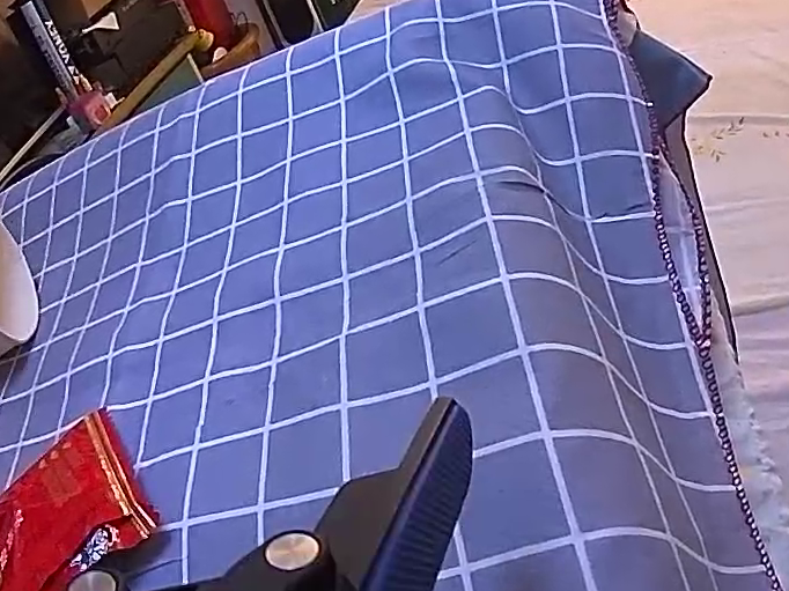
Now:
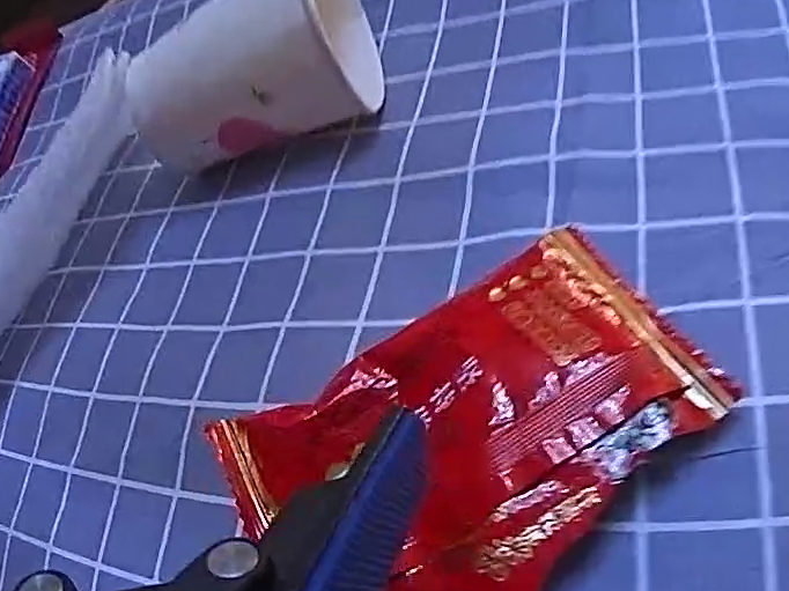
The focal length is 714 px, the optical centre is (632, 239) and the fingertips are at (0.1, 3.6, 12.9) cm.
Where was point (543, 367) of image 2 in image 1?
[51, 511]
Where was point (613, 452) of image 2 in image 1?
[80, 565]
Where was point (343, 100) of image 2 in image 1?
out of view
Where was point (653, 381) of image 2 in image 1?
[105, 512]
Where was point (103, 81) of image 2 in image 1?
out of view
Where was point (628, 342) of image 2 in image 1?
[99, 487]
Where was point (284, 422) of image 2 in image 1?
out of view
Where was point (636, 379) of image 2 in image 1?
[95, 512]
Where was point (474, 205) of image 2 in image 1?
[68, 402]
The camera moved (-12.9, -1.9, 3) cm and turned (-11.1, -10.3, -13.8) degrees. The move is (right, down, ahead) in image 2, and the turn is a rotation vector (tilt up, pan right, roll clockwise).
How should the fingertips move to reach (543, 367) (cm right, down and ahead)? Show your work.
Match in image 1: (51, 511)
Lens distortion: too large to triangulate
Depth ≈ 14.8 cm
Right of the camera = (x - centre x) * depth / focal length = (543 - 632) * 14.8 / 714 = -1.8 cm
Down from the camera = (y - centre y) * depth / focal length = (367 - 239) * 14.8 / 714 = 2.7 cm
From the fingertips = (right, down, depth) - fingertips = (-1.8, 2.7, 14.8) - (0.1, 3.6, 12.9) = (-1.9, -0.9, 1.9) cm
Between the fingers? no
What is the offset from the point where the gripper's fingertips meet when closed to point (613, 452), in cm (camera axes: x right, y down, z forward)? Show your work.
Match in image 1: (80, 565)
Lens distortion: too large to triangulate
Depth ≈ 13.7 cm
Right of the camera = (x - centre x) * depth / focal length = (613 - 632) * 13.7 / 714 = -0.4 cm
Down from the camera = (y - centre y) * depth / focal length = (452 - 239) * 13.7 / 714 = 4.1 cm
From the fingertips = (right, down, depth) - fingertips = (-0.4, 4.1, 13.7) - (0.1, 3.6, 12.9) = (-0.5, 0.5, 0.8) cm
Between the fingers? maybe
